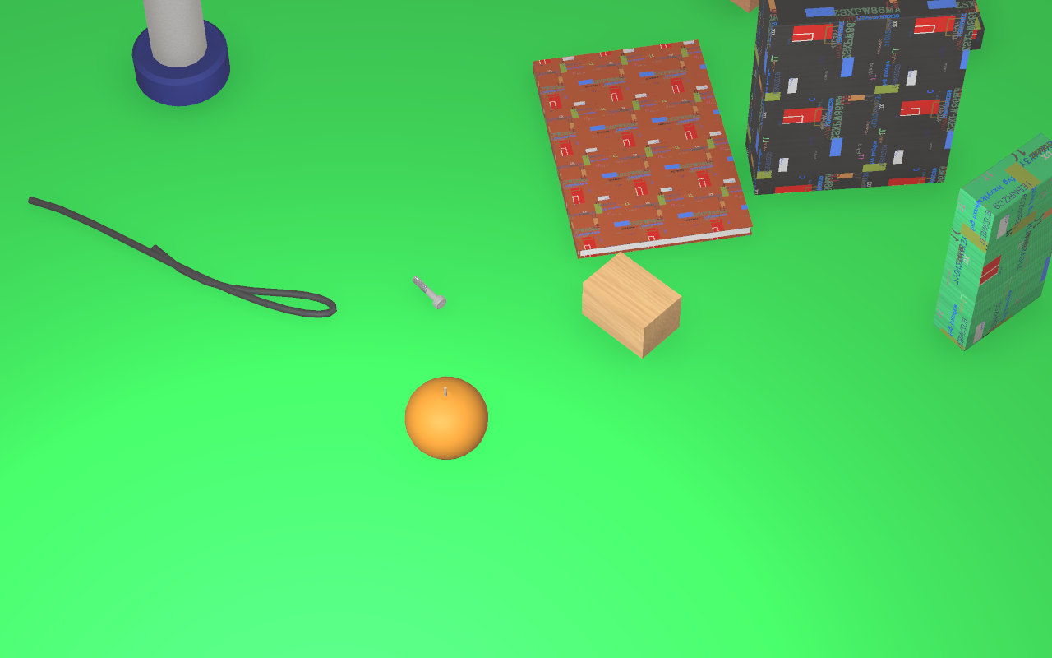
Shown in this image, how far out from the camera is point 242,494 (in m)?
2.044

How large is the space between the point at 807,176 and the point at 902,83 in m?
0.130

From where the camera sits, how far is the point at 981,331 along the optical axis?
83.62 inches

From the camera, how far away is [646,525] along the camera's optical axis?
79.73 inches

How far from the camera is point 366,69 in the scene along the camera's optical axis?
7.611 feet

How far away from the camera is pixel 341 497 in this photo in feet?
6.700

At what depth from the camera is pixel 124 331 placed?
7.027 feet

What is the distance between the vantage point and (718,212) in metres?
2.203

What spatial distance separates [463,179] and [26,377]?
412 mm

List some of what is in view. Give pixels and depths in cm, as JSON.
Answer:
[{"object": "block", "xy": [631, 304], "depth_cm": 210.5}, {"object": "book", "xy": [640, 149], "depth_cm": 224.6}]

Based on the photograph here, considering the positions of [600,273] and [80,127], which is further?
[80,127]

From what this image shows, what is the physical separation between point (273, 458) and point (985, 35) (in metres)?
0.772

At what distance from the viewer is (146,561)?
2007mm

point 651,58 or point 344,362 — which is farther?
point 651,58

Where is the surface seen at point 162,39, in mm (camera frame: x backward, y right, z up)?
(-2249, -316, 251)

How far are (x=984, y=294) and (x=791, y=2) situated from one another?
281 mm

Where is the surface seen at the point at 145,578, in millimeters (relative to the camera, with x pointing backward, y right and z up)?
(-1997, -294, -193)
